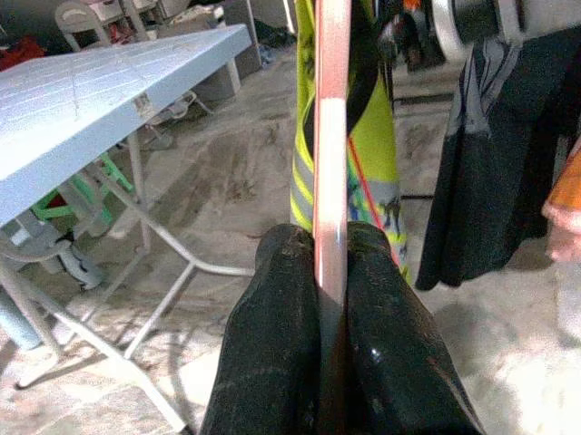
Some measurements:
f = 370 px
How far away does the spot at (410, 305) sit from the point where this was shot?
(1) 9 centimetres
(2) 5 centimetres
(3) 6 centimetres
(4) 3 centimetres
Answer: 3
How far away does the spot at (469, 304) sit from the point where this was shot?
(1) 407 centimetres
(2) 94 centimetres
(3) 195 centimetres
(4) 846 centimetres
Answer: 2
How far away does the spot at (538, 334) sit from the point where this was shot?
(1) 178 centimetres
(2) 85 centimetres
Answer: 2
